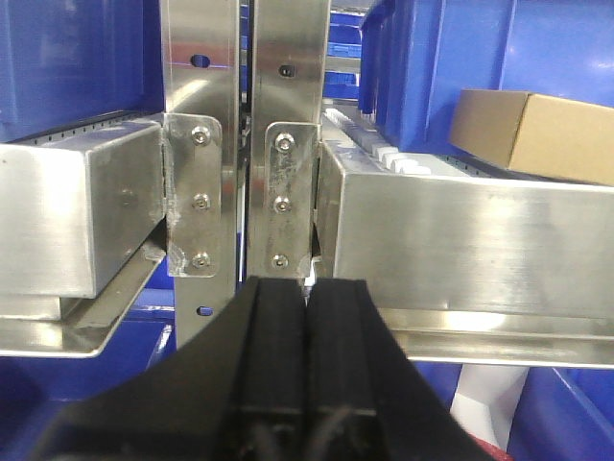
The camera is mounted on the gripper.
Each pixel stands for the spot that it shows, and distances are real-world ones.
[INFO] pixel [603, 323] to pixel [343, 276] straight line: 16 cm
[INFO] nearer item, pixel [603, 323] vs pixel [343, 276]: pixel [343, 276]
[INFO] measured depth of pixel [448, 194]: 23 cm
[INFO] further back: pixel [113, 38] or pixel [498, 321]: pixel [113, 38]
